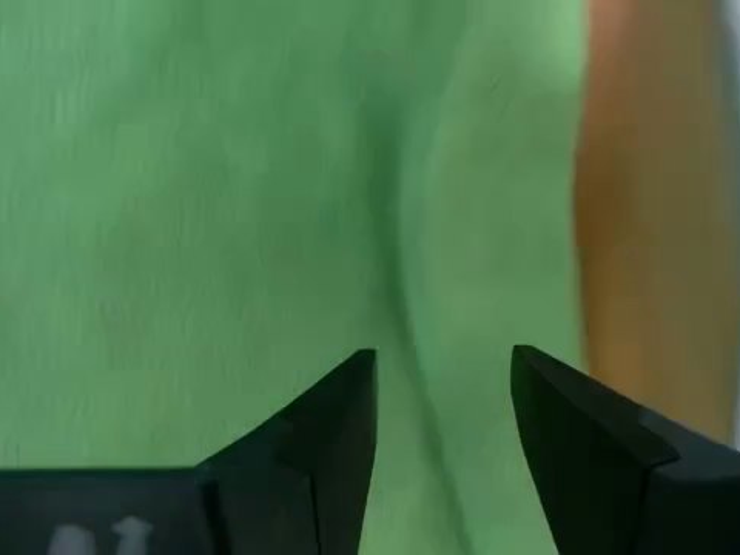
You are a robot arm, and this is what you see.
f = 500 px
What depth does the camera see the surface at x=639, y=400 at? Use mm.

123 millimeters

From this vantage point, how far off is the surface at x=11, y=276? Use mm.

111 millimeters

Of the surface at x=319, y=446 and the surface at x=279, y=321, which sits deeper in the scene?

The surface at x=279, y=321

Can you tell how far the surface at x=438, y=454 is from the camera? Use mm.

146 millimeters

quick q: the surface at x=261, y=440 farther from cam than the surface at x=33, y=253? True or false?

False

